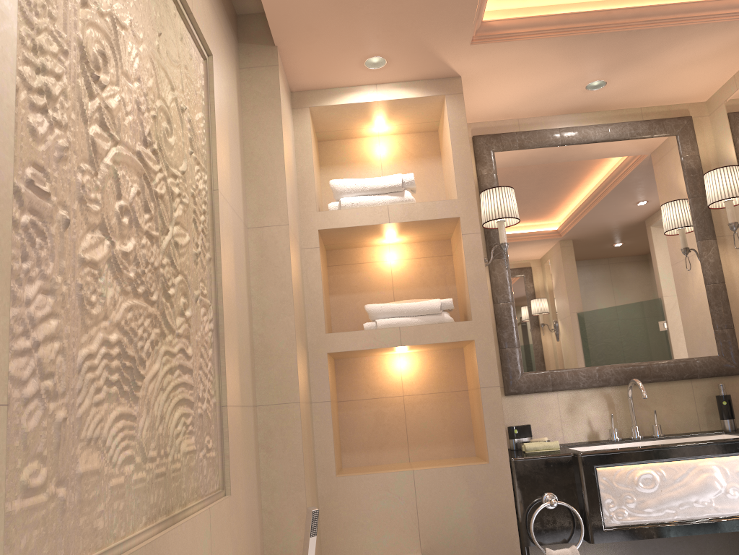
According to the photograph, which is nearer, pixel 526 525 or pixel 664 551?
pixel 526 525

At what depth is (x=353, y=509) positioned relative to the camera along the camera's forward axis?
249 cm

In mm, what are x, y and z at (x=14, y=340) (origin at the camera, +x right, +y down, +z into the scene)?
(-457, 80, 824)

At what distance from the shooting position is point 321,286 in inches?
105

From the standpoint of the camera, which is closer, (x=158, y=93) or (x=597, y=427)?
(x=158, y=93)

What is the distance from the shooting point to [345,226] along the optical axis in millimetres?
2719

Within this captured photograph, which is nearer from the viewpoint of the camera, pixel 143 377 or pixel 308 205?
pixel 143 377

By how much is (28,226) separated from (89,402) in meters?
0.30

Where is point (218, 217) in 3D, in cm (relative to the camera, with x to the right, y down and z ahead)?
(-45, -18, 191)

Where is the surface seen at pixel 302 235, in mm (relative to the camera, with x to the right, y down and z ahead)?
(-283, -179, 2715)

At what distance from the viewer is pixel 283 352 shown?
2250 millimetres

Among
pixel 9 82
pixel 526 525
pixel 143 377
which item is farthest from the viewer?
pixel 526 525

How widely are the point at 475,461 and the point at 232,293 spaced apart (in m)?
1.30

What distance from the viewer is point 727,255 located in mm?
3160

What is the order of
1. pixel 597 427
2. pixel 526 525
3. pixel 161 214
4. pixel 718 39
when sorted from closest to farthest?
pixel 161 214
pixel 526 525
pixel 718 39
pixel 597 427

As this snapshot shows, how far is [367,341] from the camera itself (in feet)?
8.60

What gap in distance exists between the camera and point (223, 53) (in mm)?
2181

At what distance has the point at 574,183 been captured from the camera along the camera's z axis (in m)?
3.23

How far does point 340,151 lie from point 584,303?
1409mm

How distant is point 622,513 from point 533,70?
1878 mm

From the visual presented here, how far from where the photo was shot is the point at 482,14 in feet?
8.14

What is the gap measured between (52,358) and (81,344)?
10 cm

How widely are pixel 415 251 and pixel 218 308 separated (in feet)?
4.60
